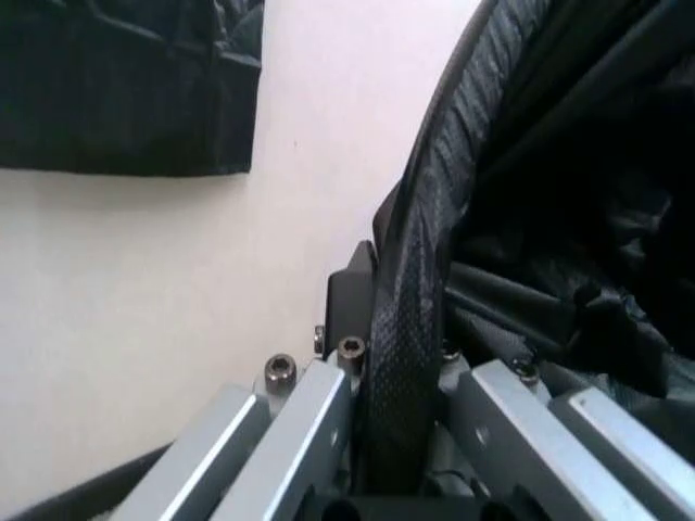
Query: Which one is more in the foreground, the spot at (64, 149) or the spot at (313, 177)?
Result: The closer one is the spot at (64, 149).
Query: How far back from the lens is the spot at (335, 139) (inches)?
Result: Close to 24.6 inches.
Query: is the spot at (276, 272) nearer to camera compared to the spot at (39, 117)
(Y/N)
Result: N
Query: Estimate the true distance between the spot at (313, 177) and the spot at (276, 272). Give it in inches.
Result: 5.6 inches
Query: Figure out whether the spot at (169, 366) or the spot at (323, 175) is nearer the camera.
Result: It looks like the spot at (169, 366) is nearer.
Query: Estimate the true distance between the spot at (323, 175) and the spot at (335, 139). Give it in inches.
Result: Around 2.0 inches.
